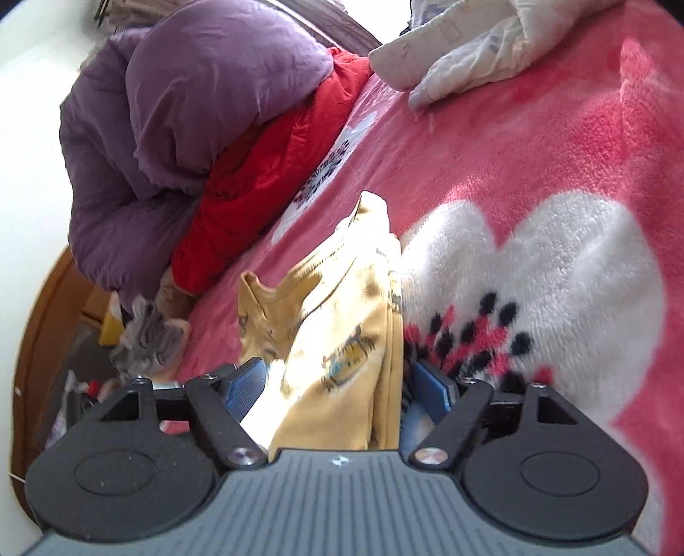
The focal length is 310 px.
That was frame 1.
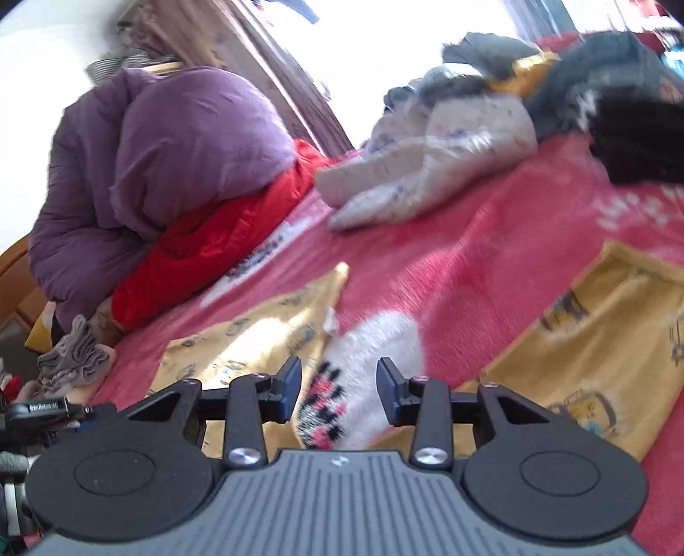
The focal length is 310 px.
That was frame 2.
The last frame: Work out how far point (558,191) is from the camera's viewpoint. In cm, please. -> Around 23.2 cm
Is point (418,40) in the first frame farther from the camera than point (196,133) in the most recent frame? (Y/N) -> N
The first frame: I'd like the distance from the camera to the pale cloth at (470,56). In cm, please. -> Around 18.4 cm
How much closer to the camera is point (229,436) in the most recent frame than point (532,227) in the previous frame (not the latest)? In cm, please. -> 5.3 cm
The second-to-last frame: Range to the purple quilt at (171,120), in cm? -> Around 42.4 cm
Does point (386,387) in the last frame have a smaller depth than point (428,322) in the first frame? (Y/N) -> Y
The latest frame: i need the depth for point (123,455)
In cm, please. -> Around 4.6 cm
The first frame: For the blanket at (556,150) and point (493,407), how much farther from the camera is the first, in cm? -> Around 3.6 cm
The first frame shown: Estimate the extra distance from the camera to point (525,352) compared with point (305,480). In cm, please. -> Around 5.1 cm
